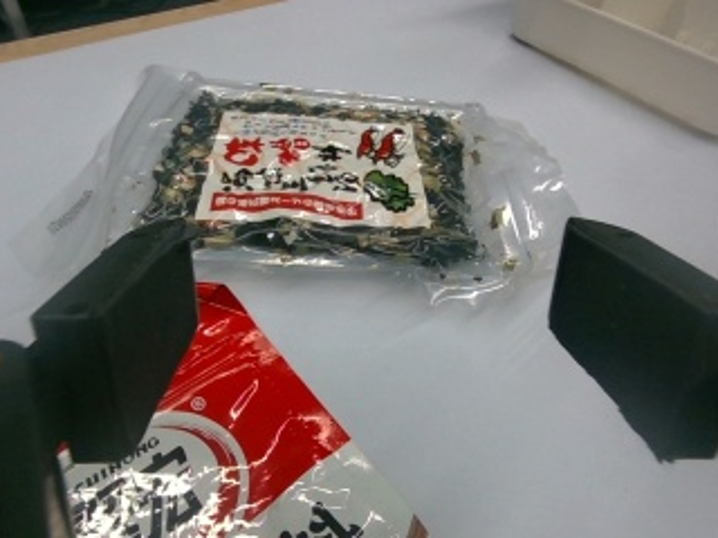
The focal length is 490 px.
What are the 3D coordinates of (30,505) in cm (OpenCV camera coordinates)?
(-3.3, 2.3, 4.7)

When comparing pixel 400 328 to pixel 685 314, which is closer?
pixel 685 314

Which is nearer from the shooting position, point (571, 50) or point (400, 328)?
point (400, 328)

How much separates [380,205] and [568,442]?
14.0cm

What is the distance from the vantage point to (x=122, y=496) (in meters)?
0.17

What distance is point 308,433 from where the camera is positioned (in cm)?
18.8

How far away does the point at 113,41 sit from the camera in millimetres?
378

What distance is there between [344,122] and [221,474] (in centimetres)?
22.0

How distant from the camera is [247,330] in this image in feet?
0.70

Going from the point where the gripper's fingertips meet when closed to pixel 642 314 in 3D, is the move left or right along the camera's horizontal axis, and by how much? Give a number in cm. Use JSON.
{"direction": "right", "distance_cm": 4.5}

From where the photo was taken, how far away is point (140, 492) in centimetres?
16.6

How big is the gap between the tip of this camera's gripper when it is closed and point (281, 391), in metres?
0.11

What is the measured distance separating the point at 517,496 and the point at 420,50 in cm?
36.4

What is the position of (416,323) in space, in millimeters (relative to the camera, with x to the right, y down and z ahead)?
(27, 26, 231)

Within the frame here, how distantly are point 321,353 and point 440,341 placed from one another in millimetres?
55

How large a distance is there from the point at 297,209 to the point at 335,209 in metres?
0.02

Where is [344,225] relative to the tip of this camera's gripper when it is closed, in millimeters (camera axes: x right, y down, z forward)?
(-9, -17, 136)

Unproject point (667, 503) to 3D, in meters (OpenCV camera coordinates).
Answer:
(0.118, 0.090, 0.189)

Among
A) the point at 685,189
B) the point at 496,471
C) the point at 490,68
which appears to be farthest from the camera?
the point at 490,68

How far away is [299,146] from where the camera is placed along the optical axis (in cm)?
28.4

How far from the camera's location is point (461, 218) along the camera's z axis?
262mm

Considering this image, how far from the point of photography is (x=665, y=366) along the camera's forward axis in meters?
0.08

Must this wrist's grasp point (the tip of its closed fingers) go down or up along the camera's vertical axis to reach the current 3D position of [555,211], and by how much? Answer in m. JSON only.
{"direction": "up", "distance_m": 0.027}

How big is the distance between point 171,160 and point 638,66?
349 mm

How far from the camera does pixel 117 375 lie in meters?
0.07

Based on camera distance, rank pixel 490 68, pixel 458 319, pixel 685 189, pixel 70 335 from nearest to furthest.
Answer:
pixel 70 335 < pixel 458 319 < pixel 685 189 < pixel 490 68
